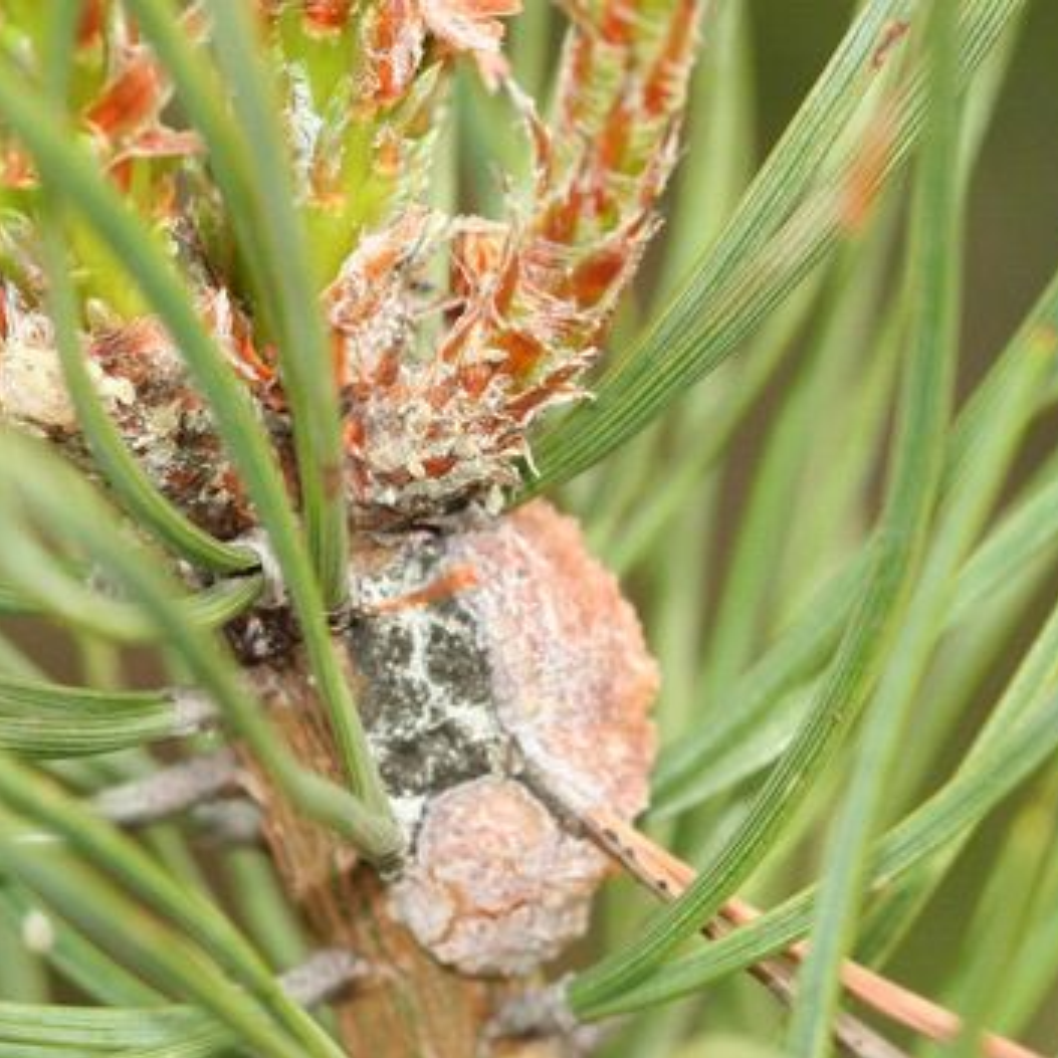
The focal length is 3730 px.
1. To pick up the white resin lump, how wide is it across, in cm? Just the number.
1.0
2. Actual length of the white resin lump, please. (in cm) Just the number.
1.6
